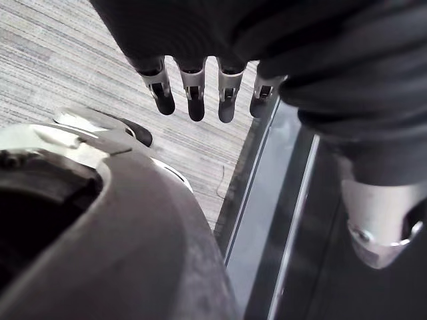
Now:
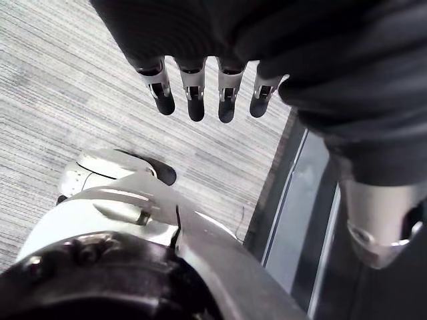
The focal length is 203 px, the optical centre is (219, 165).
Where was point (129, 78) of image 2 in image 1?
[93, 32]
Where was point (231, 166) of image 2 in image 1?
[210, 126]
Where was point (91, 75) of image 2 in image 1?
[51, 29]
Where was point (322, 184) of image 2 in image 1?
[298, 138]
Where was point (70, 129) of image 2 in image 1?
[34, 89]
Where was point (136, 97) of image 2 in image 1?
[102, 52]
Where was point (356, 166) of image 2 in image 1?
on the gripper
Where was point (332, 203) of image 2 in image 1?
[308, 156]
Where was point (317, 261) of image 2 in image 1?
[293, 211]
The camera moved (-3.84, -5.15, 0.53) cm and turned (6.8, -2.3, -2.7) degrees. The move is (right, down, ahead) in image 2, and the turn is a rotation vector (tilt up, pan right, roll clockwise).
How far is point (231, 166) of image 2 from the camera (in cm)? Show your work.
Match in image 1: (210, 126)
Lens distortion: small
With the camera's turn undone = (210, 126) rotated by (-6.8, 2.3, 2.7) degrees = (219, 150)
Disparity in y = 150 - 166 = -16 px
Pixels from centre = 150 - 165 = -15 px
Depth = (focal length * move down - pixels from centre * move ahead) / disparity = (203 * (-5.15) - (-15) * 0.53) / (-16) = (-1045.45 - (-7.95)) / (-16) = -1037.5 / (-16) = 64.8 cm
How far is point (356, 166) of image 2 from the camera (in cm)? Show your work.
Match in image 1: it moves with the camera, so can't triangulate
Estimated depth ≈ 7.1 cm
